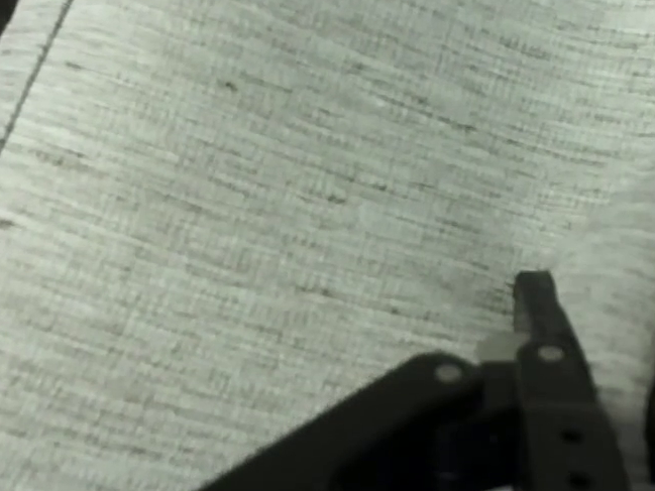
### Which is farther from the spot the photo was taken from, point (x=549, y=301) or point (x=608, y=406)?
Looks like point (x=549, y=301).

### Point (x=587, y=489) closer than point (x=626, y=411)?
Yes

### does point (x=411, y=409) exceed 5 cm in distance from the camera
Yes

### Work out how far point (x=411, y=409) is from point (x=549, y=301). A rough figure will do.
Somewhere around 5 cm.

